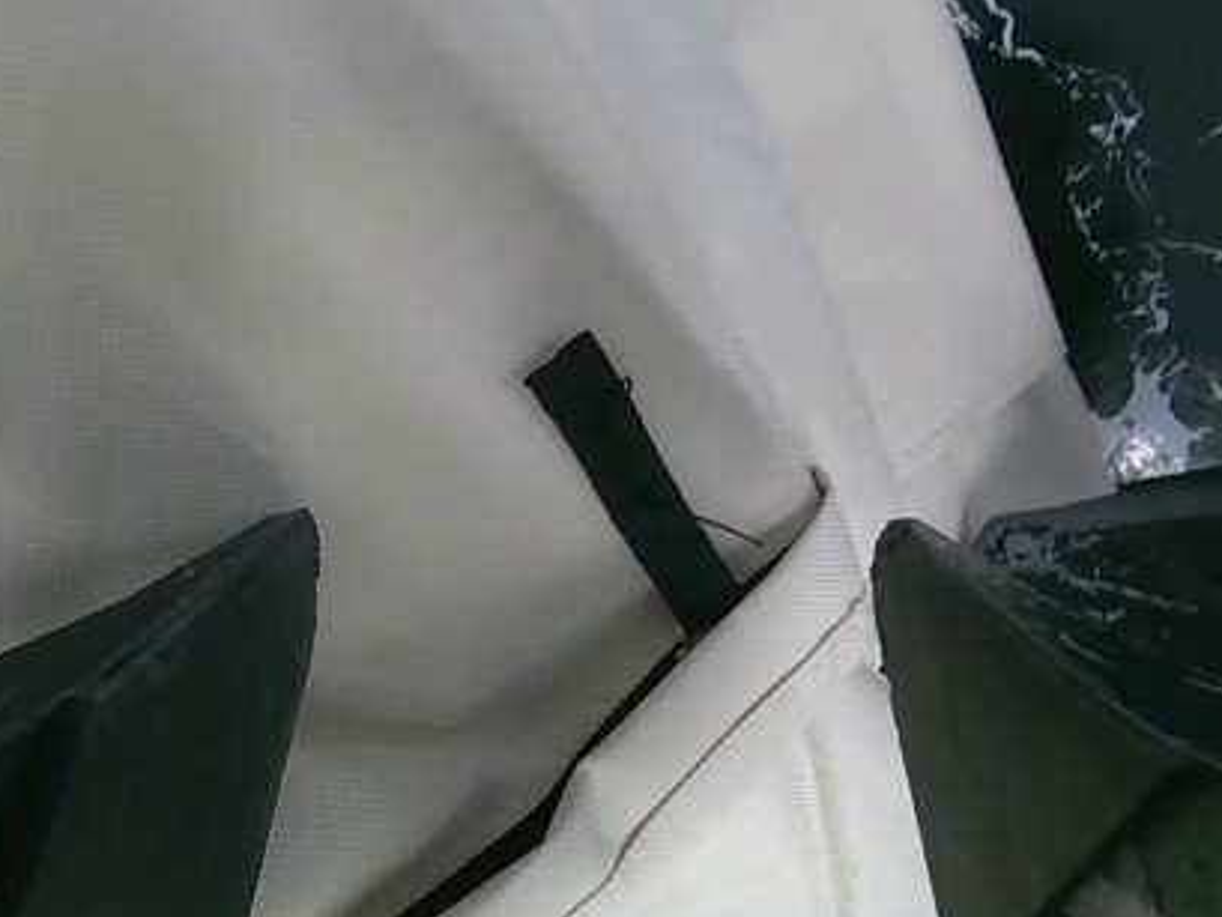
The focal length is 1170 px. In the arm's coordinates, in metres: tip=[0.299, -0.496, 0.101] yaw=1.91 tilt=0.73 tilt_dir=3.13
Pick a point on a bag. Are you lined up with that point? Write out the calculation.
Bag: pixel (246, 109)
Going straight down, the gripper lands at: (561, 507)
Gap right in the picture ≈ -0.041 m
Gap up in the picture ≈ 0.053 m
Picture right, in the arm's axes = (cos(yaw), sin(yaw)) = (cos(1.91), sin(1.91)) = (-0.333, 0.943)
Picture up, in the arm's axes = (-sin(yaw), cos(yaw)) = (-0.943, -0.333)
Move = gap right · picture right + gap up · picture up = -0.041 · (-0.333, 0.943) + 0.053 · (-0.943, -0.333) = (-0.036, -0.056) m
Goal = tip + move = (0.299, -0.496) + (-0.036, -0.056) = (0.263, -0.552) m
Distance to move = √((-0.036)² + (-0.056)²) = 0.067 m
Lined up (within 0.02 m)? 0.067 ≥ 0.02, so no
